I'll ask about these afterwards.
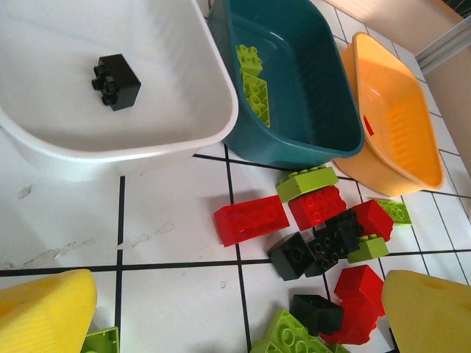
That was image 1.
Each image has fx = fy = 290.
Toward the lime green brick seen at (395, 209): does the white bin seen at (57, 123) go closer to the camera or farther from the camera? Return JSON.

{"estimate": "farther"}

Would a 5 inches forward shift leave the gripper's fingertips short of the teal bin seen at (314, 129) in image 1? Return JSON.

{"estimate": true}

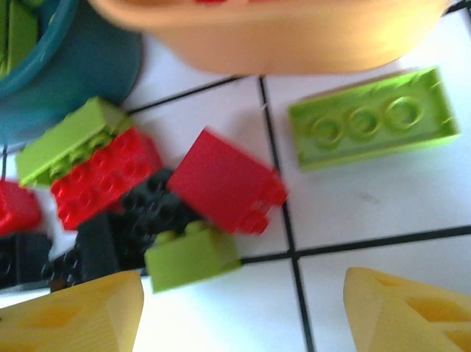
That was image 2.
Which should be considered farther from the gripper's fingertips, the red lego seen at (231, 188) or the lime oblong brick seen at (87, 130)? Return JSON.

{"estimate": "lime oblong brick"}

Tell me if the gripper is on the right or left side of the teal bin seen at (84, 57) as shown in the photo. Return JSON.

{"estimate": "right"}

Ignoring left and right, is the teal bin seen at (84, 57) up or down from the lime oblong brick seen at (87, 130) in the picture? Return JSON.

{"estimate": "up"}

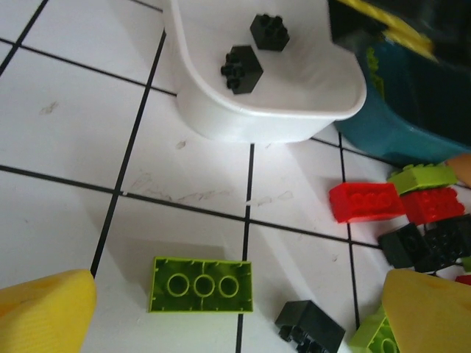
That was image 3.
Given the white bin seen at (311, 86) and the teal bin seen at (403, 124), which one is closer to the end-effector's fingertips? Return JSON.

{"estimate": "teal bin"}

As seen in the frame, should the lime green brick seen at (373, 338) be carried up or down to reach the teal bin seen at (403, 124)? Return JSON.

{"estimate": "up"}

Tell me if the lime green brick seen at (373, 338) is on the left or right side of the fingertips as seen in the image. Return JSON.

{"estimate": "right"}

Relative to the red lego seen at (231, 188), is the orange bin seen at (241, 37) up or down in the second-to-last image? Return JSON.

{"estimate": "up"}

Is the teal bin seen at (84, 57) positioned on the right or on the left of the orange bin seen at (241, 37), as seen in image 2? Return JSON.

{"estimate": "left"}

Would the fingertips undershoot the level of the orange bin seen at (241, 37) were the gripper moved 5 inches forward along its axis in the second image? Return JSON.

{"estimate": false}

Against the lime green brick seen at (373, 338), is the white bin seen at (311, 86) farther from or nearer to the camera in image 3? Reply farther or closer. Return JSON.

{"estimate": "farther"}

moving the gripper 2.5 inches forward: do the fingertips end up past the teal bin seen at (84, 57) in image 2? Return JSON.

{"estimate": false}

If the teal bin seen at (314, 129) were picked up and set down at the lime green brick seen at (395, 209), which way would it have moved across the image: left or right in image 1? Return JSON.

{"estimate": "right"}

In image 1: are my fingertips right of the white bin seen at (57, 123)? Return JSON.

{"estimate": true}

